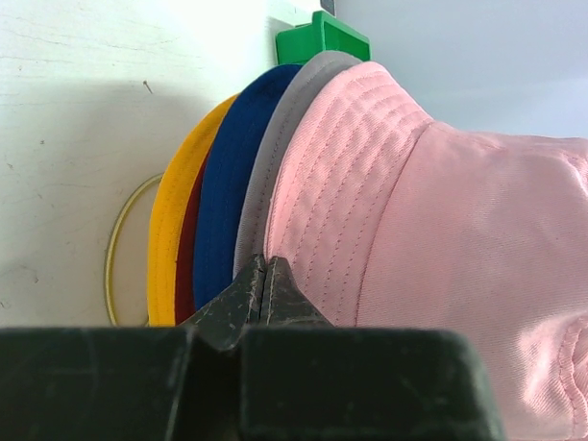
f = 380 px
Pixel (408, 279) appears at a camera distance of 14.2 centimetres.
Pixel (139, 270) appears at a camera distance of 24.3 centimetres.
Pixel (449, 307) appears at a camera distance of 13.8 centimetres.
